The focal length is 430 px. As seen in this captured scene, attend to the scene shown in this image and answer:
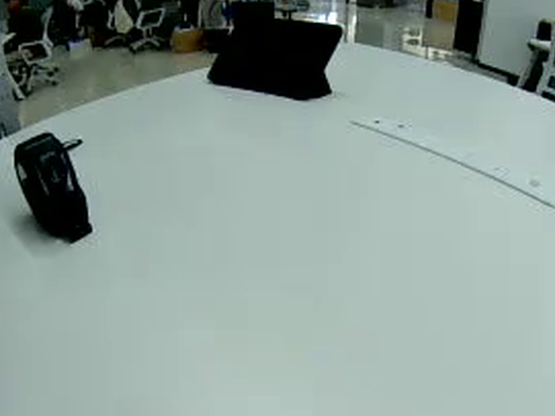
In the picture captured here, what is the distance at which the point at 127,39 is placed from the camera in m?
4.629

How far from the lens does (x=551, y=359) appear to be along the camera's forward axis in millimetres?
251

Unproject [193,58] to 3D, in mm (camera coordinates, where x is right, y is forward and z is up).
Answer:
(-801, 4103, 1515)

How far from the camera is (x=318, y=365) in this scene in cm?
25.0

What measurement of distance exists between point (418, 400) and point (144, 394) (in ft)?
0.537

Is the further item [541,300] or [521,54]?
[521,54]

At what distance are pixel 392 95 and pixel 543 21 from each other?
4747 mm

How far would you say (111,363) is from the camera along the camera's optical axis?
0.818 ft

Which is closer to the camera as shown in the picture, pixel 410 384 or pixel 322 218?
pixel 410 384

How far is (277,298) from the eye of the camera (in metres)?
0.302

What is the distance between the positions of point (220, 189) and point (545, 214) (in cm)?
35.6

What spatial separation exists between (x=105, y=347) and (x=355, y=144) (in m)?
0.392

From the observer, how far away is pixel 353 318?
286 mm

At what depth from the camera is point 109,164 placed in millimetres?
506

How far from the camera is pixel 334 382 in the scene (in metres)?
0.240

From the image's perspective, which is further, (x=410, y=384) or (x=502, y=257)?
(x=502, y=257)

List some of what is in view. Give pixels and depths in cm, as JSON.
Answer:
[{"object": "tape measure", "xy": [52, 185], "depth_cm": 35.6}]

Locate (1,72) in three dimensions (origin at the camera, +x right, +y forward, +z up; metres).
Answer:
(-0.728, 0.975, 0.413)
